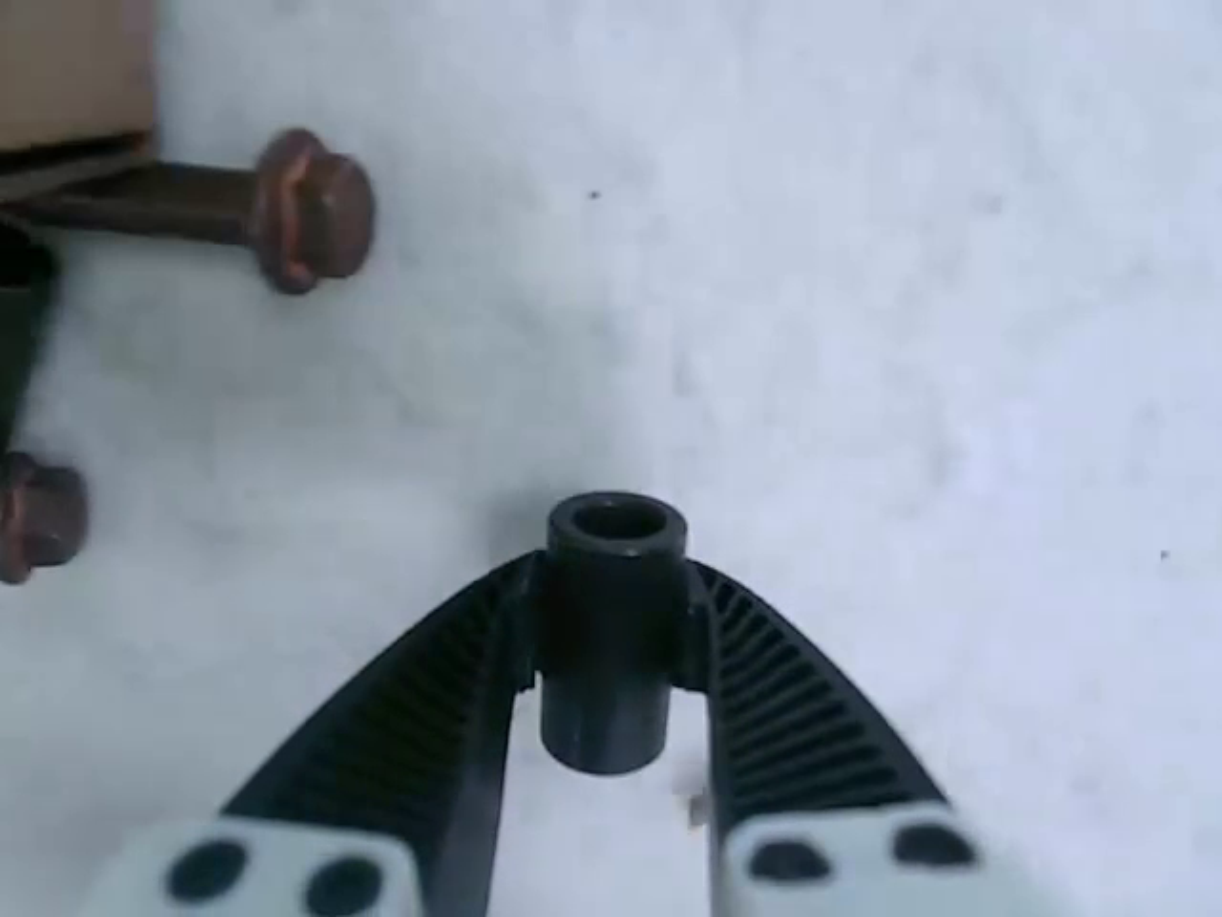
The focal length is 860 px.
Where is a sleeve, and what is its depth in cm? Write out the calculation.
Position in the image: (608, 660)
Endpoints: (618, 775), (625, 494)
Size in the image = sqrt((625 - 618)^2 + (775 - 494)^2) = 281 px
Real size: about 4.0 cm
Distance = focal length * real size / size in the image = 860 * 4.0 / 281 = 12.2 cm
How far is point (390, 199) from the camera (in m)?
0.122
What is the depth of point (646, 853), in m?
0.177
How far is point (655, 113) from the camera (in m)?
0.116
